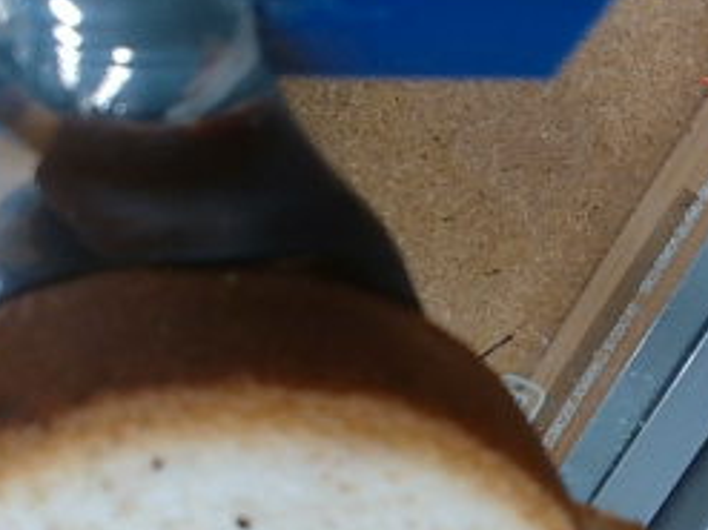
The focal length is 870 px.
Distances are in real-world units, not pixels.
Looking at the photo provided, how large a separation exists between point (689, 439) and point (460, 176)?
9.0 cm

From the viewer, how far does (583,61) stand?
0.231 meters

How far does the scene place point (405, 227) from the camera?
0.800 ft

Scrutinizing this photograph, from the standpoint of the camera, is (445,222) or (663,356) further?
(445,222)

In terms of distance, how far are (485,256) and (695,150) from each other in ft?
0.201

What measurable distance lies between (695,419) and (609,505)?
0.028m

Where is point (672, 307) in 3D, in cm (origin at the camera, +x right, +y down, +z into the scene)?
(6.7, 0.9, 18.6)

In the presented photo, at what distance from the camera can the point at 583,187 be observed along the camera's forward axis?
0.244 metres

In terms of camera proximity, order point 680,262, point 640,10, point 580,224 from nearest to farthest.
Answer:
point 680,262 < point 640,10 < point 580,224

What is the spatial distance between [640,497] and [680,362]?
0.033 metres

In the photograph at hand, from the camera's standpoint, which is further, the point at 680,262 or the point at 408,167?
the point at 408,167

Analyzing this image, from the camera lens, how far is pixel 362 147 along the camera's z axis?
23.4 cm

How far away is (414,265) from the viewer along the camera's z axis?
249mm

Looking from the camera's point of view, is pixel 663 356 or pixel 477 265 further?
pixel 477 265

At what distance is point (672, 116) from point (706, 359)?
0.080m

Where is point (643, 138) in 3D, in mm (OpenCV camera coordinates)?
(79, -34, 240)

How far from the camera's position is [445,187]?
241mm

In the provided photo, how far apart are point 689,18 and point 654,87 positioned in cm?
1.9

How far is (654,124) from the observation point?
23.9 cm

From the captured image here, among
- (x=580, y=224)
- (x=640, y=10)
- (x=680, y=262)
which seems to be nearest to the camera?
(x=680, y=262)

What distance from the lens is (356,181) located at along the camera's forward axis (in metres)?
0.238

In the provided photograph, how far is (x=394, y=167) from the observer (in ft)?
0.779

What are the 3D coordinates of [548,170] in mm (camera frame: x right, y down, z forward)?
(54, -26, 241)
